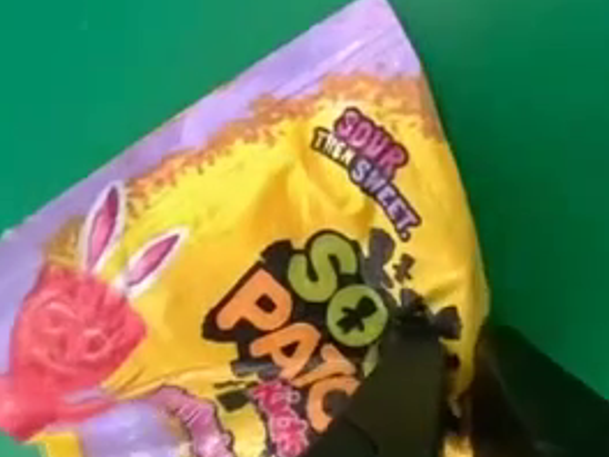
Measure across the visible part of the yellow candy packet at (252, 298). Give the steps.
Physical span ≈ 8.0 cm
Edges: (30, 442), (456, 167)
Span in pixels = √((456 − 30)² + (442 − 167)²) = 507 px
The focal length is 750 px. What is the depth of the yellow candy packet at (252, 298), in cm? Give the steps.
Distance from the camera = focal length × physical span / span in pixels = 750 × 8.0 / 507 = 11.8 cm
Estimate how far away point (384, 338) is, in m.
0.106
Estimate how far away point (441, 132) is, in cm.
10.8
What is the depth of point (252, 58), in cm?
11.5
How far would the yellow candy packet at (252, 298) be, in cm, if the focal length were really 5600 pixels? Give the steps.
Distance from the camera = focal length × physical span / span in pixels = 5600 × 8.0 / 507 = 88.4 cm
